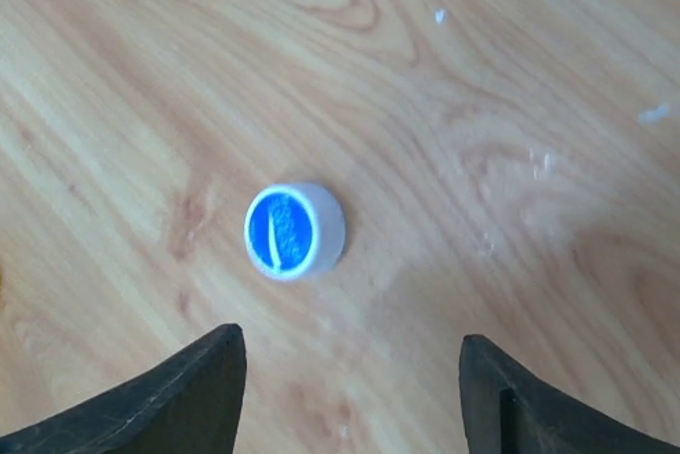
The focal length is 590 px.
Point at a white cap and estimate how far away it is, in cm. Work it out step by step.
Position in the image: (295, 222)
Endpoints: (244, 235), (345, 228)
Span in the image = √((345 - 244)² + (235 - 228)²) = 101 px
Actual span ≈ 3.3 cm
Distance = focal length × actual span / span in the image = 590 × 3.3 / 101 = 19.3 cm
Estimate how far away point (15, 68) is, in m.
0.260
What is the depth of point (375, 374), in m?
0.192
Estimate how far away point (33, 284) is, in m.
0.274
